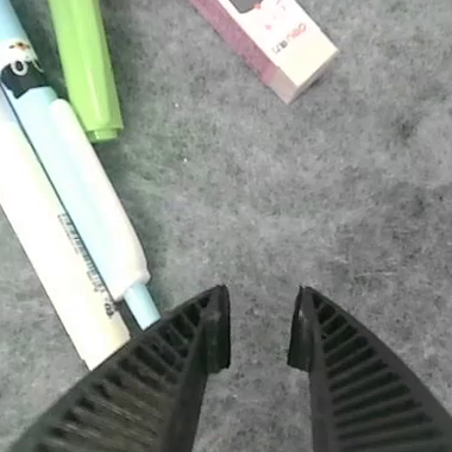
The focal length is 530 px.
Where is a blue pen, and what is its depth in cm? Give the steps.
Pixel: (48, 119)
Edges: (28, 139), (74, 115)
Apparent size = √((74 - 28)² + (139 - 115)²) = 52 px
Actual size ≈ 1.2 cm
Depth = focal length × actual size / apparent size = 530 × 1.2 / 52 = 12.2 cm
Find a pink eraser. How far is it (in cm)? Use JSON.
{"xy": [262, 23], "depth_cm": 13.7}
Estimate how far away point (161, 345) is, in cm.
10.8
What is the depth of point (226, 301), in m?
0.12
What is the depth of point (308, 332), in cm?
11.5
